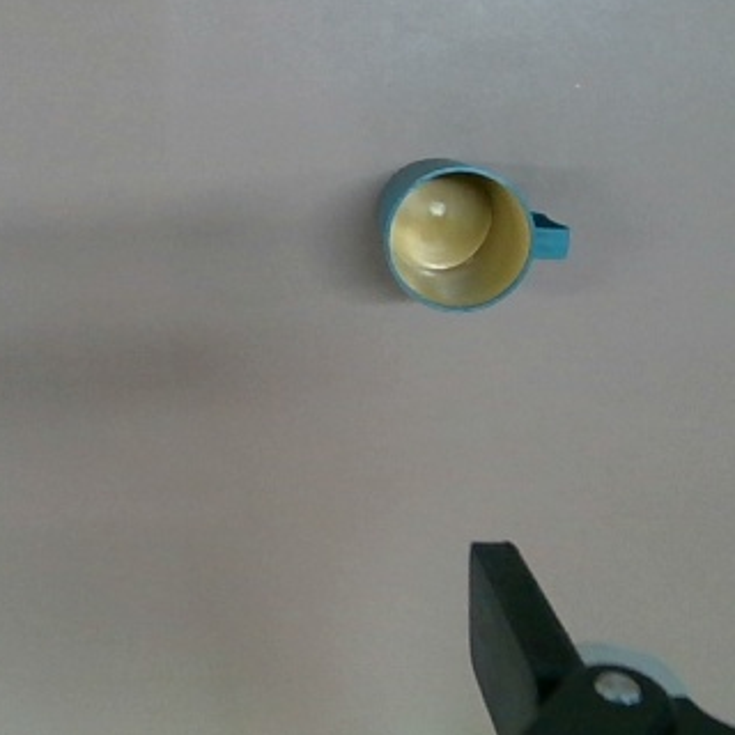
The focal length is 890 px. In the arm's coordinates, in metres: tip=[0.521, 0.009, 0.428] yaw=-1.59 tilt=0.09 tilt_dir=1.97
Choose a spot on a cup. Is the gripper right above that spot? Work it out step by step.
Cup: pixel (462, 235)
Spot straight below the gripper: (299, 228)
Gap right in the picture: about 0.106 m
Gap up in the picture: about -0.005 m
Picture right, in the arm's axes = (cos(yaw), sin(yaw)) = (cos(-1.59), sin(-1.59)) = (-0.019, -1.000)
Picture up, in the arm's axes = (-sin(yaw), cos(yaw)) = (1.000, -0.019)
Move = gap right * picture right + gap up * picture up = 0.106 * (-0.019, -1.000) + (-0.005) * (1.000, -0.019) = (-0.007, -0.106) m
Goal = tip + move = (0.521, 0.009) + (-0.007, -0.106) = (0.514, -0.097) m
Length of the move = sqrt((-0.007)^2 + (-0.106)^2) = 0.106 m
Lined up (within 0.02 m)? 0.106 >= 0.02, so no
